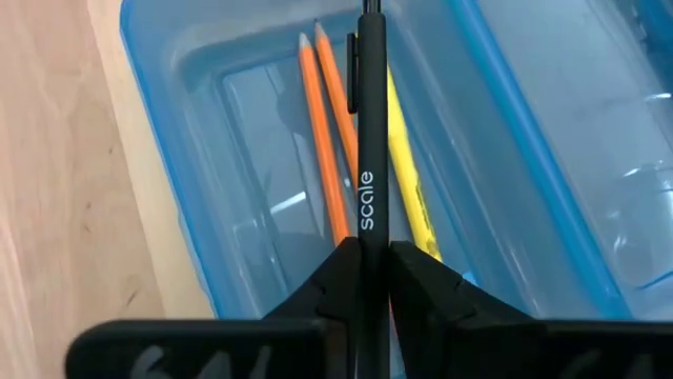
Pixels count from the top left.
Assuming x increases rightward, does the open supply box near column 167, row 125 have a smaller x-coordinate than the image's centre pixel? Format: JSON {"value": "yes"}
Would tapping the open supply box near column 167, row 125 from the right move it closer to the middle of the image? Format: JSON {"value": "no"}
